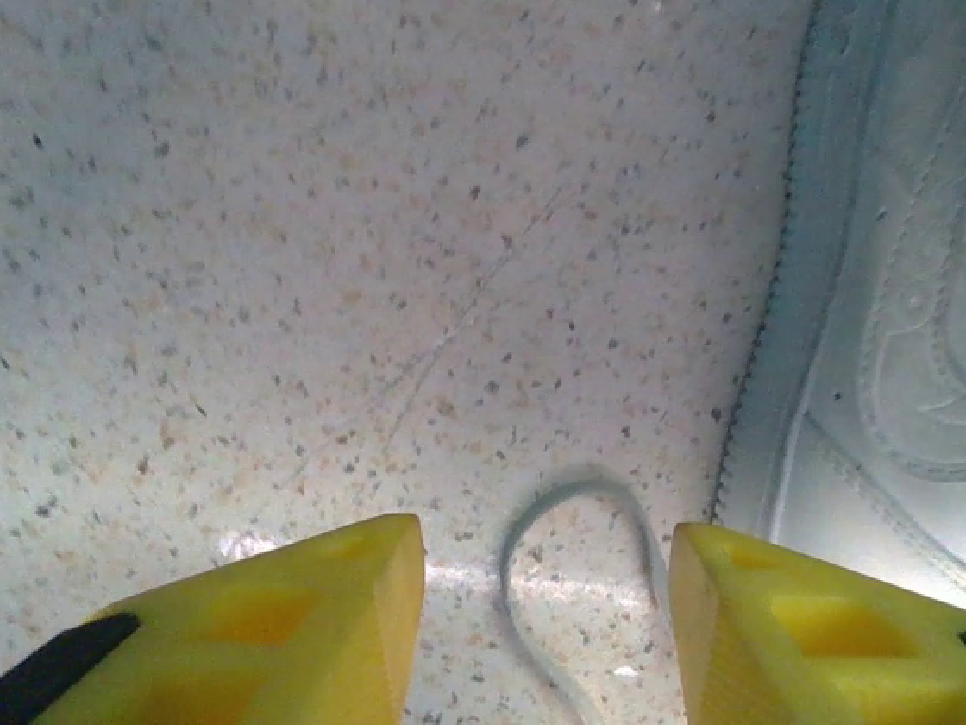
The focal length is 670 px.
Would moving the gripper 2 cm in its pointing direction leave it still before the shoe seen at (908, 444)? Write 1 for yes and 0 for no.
1
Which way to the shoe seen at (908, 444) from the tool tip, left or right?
Right, that's it.
